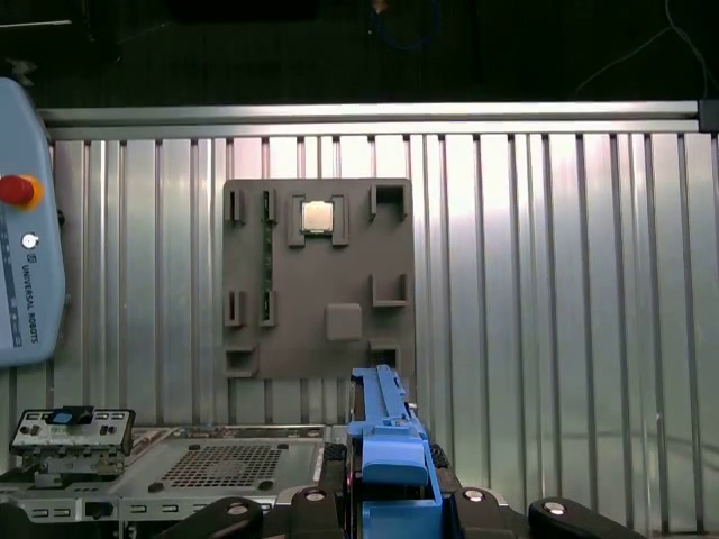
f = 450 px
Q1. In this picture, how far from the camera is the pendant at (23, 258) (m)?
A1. About 0.447 metres.

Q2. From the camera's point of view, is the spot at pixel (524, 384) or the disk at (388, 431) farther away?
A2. The spot at pixel (524, 384).

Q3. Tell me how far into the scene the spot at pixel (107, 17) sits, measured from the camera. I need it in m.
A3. About 1.300 metres.

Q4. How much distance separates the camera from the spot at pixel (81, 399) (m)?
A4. About 0.478 metres.

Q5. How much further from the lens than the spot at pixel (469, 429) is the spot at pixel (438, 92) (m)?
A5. About 0.831 metres.

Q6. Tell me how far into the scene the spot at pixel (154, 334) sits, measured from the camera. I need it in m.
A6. About 0.484 metres.

